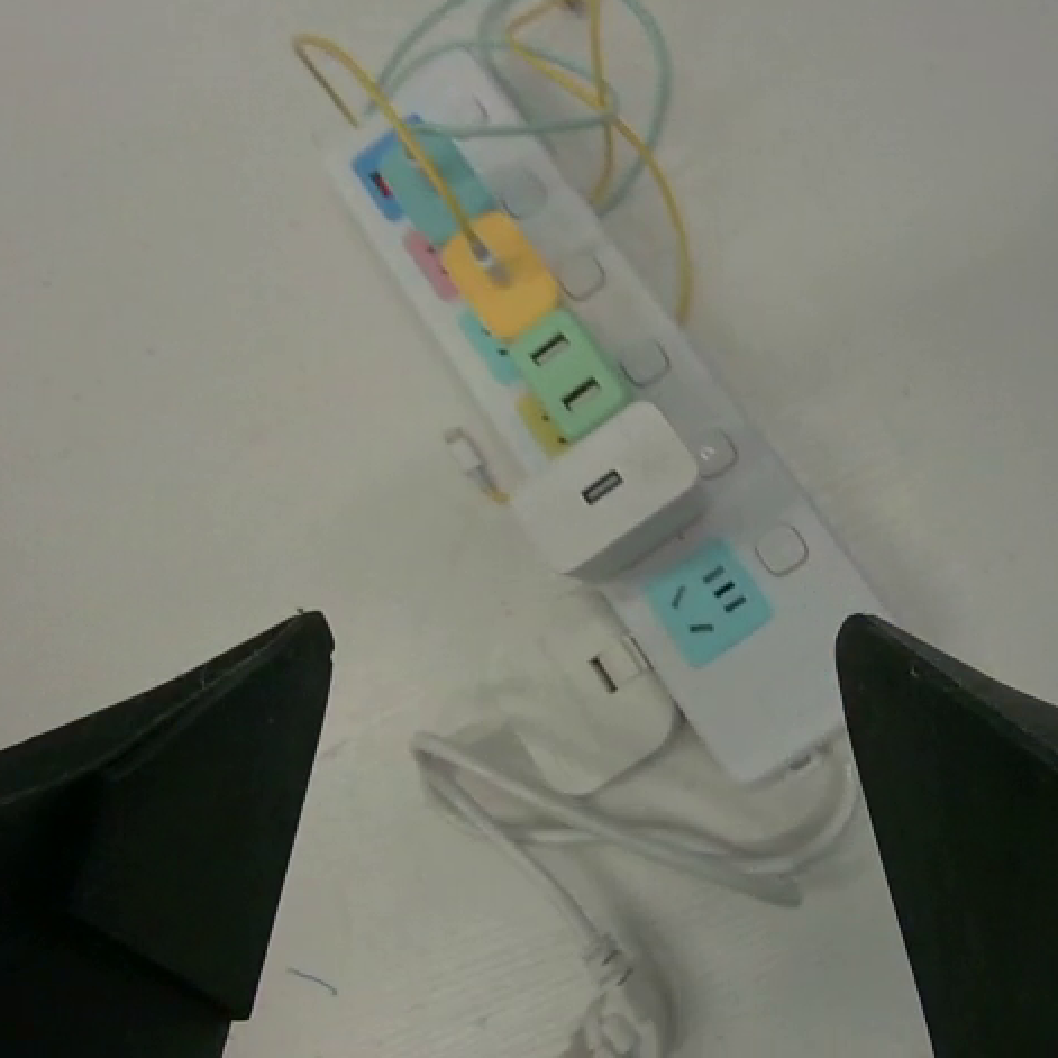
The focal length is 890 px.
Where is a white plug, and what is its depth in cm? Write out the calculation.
Position in the image: (625, 490)
Endpoints: (539, 549), (685, 447)
Apparent span = sqrt((685 - 539)**2 + (549 - 447)**2) = 178 px
Actual span ~ 5.3 cm
Depth = focal length * actual span / apparent span = 890 * 5.3 / 178 = 26.5 cm
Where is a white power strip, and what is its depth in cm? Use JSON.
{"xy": [735, 609], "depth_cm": 30.8}
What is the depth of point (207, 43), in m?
0.43
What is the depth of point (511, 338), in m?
0.29
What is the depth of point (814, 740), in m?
0.30
